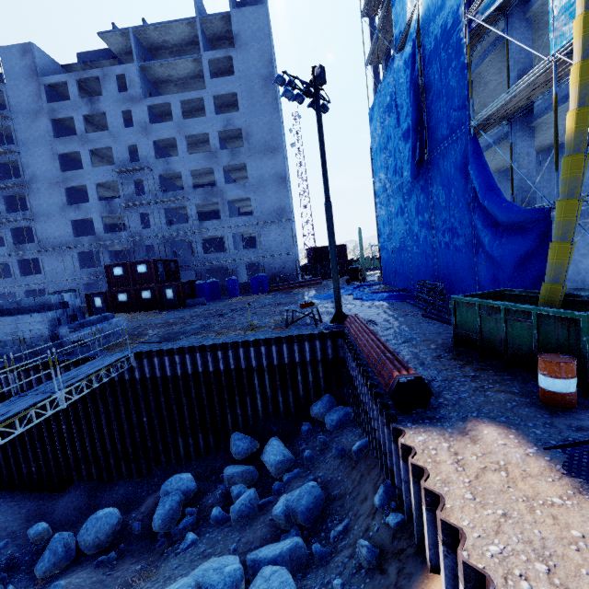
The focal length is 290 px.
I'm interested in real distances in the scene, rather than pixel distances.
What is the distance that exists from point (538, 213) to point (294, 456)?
466 inches

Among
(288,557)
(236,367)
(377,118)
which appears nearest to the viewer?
(288,557)

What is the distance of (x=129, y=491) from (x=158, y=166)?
113 feet

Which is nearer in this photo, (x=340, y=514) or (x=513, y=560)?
(x=513, y=560)

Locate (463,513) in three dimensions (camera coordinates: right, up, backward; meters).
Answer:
(2.08, -2.70, -3.63)

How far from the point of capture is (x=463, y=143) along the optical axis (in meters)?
12.7

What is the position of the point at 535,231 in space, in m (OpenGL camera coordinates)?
(7.52, 1.97, -9.20)

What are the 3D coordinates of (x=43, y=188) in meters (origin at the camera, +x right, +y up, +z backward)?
(-31.16, 13.21, -36.59)

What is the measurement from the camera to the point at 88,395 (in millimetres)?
13914

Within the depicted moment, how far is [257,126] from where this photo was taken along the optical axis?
34.9 metres

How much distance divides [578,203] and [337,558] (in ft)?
31.0

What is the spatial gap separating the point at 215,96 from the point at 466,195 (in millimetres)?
33679

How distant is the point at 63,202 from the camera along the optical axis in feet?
120

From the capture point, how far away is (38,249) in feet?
123

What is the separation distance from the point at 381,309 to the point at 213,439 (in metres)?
11.0

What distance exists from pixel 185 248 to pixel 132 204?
911 centimetres

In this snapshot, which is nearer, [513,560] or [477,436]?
[513,560]

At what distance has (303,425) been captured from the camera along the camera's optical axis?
13000 millimetres

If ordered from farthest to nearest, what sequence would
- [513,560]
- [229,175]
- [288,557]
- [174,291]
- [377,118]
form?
[229,175] → [174,291] → [377,118] → [288,557] → [513,560]

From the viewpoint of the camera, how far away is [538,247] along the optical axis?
30.3 feet

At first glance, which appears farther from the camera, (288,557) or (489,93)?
(489,93)

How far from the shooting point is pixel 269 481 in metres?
11.1

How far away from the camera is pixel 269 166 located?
3538 centimetres
